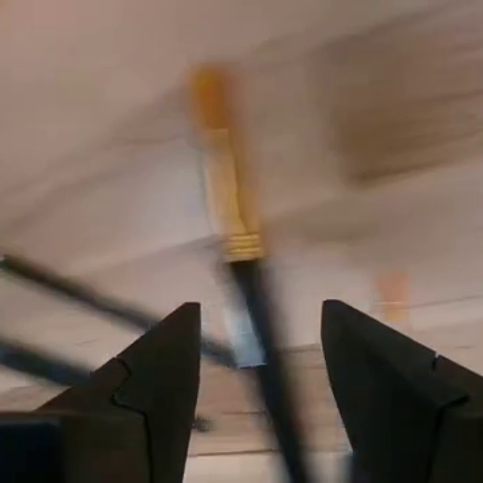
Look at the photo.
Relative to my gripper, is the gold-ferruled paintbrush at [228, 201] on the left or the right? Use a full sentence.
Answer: To reach the gold-ferruled paintbrush at [228, 201], the hand has to go left.
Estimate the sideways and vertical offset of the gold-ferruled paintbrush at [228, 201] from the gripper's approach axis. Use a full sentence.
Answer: The sideways and vertical offset from the gripper's axis to the gold-ferruled paintbrush at [228, 201] is 1.0 cm left and 2.1 cm up.
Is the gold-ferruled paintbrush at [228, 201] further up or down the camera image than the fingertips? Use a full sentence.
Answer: In the camera image, the gold-ferruled paintbrush at [228, 201] appears further up.
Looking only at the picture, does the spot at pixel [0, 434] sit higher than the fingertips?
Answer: No.
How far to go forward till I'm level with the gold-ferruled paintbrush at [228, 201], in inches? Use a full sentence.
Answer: The approach depth from the fingertips to the gold-ferruled paintbrush at [228, 201] is about 1 inch.
